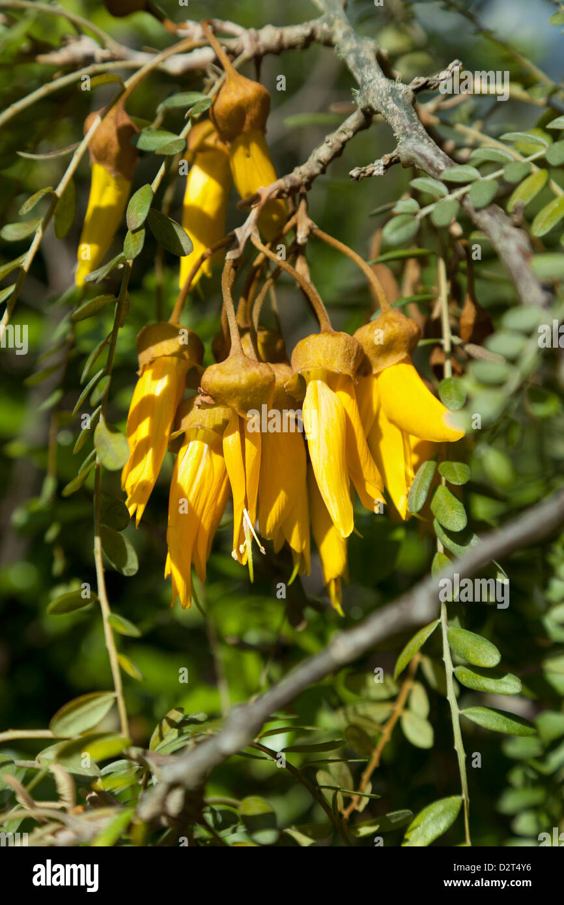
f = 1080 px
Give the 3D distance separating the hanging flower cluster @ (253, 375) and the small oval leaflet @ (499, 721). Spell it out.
eight centimetres
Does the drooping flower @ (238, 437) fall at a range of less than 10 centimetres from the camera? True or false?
false
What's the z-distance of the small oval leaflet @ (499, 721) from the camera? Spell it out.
twenty centimetres
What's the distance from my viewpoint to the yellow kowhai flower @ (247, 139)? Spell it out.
twenty-two centimetres
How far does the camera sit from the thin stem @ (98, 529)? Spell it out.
twenty-one centimetres
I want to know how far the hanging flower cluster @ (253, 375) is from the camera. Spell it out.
twenty centimetres
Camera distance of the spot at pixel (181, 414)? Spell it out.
twenty-one centimetres
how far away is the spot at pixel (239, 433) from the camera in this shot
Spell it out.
twenty centimetres
